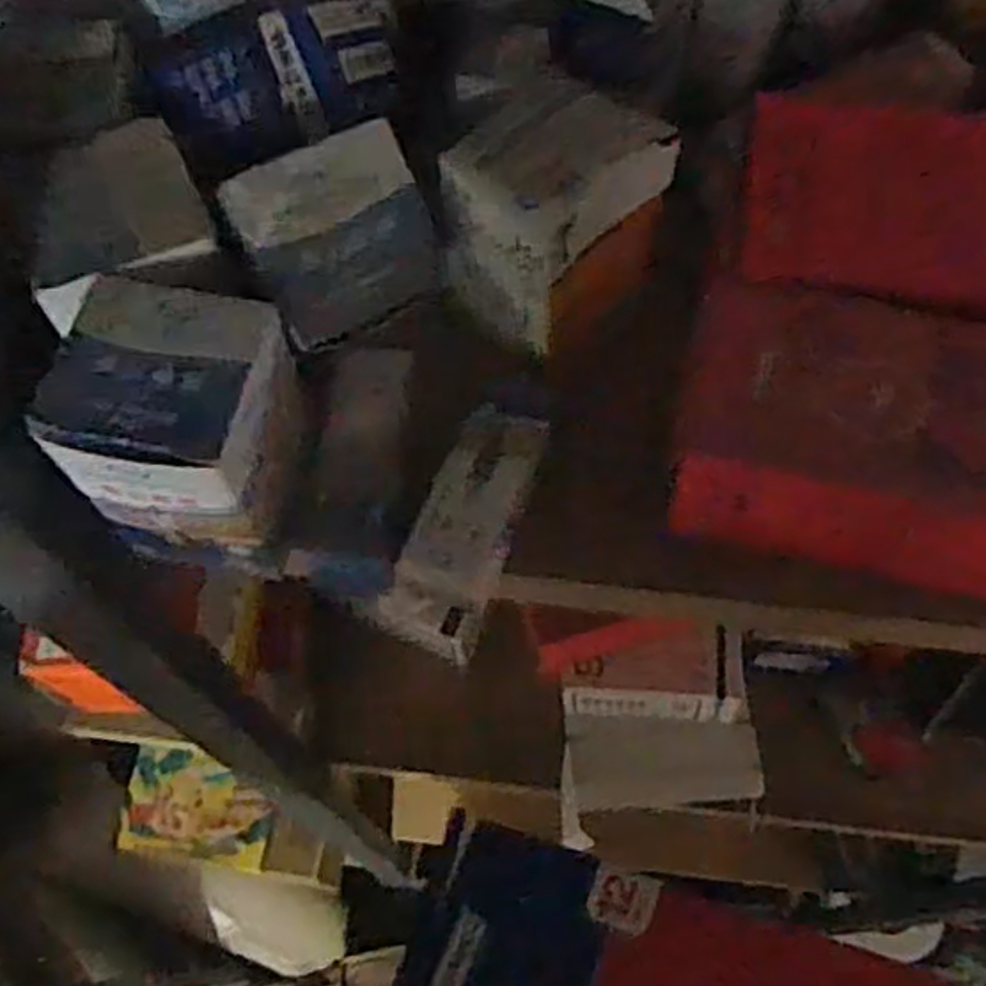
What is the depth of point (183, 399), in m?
0.24
